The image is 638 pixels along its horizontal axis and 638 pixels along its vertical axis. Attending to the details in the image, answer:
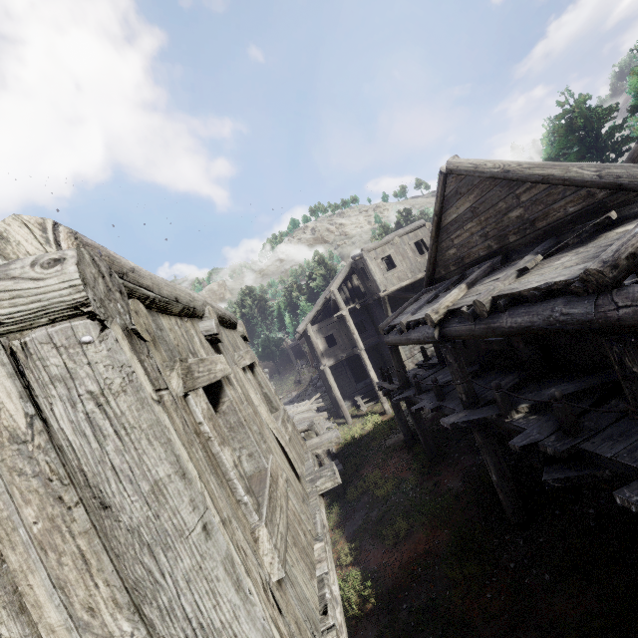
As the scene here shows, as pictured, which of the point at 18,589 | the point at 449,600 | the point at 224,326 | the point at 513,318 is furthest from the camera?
the point at 449,600

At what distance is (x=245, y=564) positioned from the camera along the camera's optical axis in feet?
5.45

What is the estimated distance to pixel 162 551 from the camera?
129cm

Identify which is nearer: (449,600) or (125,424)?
(125,424)

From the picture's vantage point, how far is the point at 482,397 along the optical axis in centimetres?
834

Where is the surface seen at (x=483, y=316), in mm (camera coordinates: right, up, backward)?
(3384, 51, -6543)

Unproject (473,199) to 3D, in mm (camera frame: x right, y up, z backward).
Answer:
(4187, 3238, -8672)

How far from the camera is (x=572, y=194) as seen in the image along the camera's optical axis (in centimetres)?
620

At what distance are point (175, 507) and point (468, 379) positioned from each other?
8.02m

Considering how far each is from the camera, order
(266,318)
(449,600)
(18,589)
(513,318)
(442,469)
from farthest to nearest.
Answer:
(266,318) → (442,469) → (449,600) → (513,318) → (18,589)

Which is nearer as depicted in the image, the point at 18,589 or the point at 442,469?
the point at 18,589

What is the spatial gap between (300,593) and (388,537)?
1042cm

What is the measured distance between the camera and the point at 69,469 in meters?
1.33

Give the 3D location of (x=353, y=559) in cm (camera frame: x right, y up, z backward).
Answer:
(118, -825, -1093)

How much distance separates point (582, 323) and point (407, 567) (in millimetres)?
8603

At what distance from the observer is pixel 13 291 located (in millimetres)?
1343

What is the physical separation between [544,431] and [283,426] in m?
4.93

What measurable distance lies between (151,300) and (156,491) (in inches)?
51.9

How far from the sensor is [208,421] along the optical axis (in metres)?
2.07

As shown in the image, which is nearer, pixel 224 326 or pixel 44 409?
pixel 44 409

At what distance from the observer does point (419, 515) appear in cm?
1000

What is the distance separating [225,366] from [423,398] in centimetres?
898

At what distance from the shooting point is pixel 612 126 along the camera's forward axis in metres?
25.1
